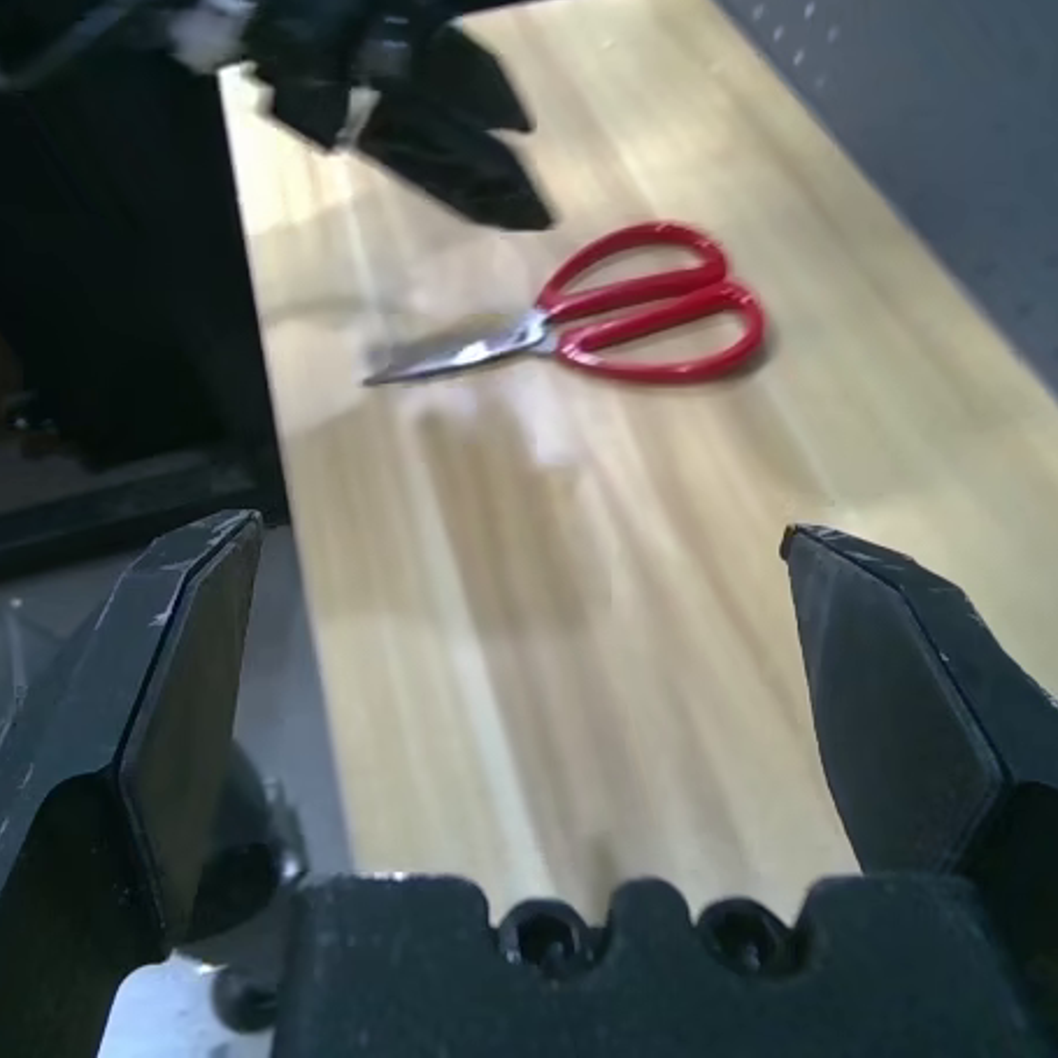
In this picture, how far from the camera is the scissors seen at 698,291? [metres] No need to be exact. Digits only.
0.39
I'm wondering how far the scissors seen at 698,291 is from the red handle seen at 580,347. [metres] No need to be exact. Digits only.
0.06
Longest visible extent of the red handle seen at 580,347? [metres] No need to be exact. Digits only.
0.08
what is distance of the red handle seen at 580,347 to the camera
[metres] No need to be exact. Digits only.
0.38
